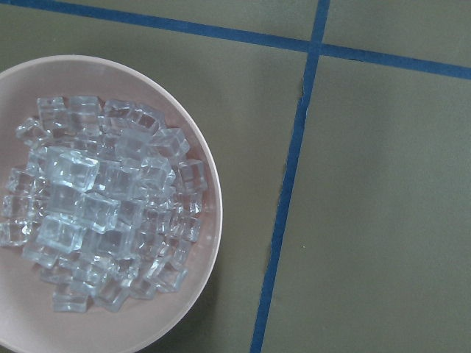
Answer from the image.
> Okay, and how long is the ice located at (61, 234)? Measure in cm. Roughly is fine. Digits only.
4
> check: width of the ice located at (61, 234) < 1 cm?
Nope.
> Kindly provide the distance between the ice located at (61, 234) and the pink bowl located at (32, 327). Measure in cm. Roughly is fine. Digits only.
7
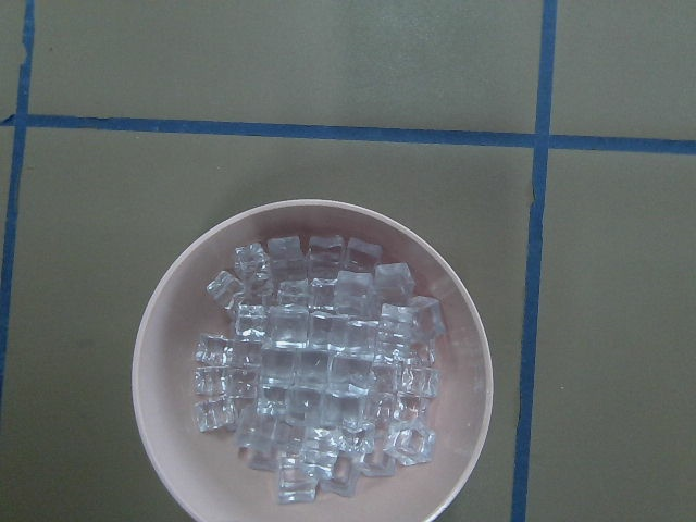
> Kindly provide the distance between the pink bowl located at (199, 467) and the ice located at (361, 256). Measure in cm. Roughly is fine. Digits only.
17
